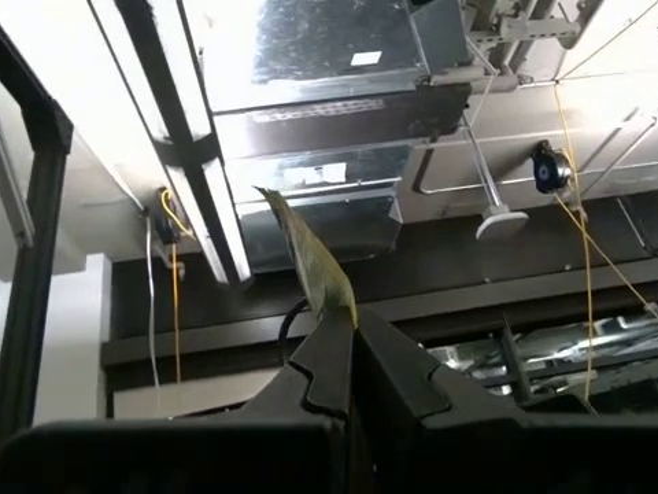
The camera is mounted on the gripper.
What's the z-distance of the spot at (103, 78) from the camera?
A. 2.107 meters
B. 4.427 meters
A
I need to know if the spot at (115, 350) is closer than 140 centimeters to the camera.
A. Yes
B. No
B
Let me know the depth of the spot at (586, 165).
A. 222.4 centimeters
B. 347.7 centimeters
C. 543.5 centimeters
B
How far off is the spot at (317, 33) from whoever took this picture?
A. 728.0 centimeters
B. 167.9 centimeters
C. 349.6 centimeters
B
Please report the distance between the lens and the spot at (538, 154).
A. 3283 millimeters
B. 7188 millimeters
A
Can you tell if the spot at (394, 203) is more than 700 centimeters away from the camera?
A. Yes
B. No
B
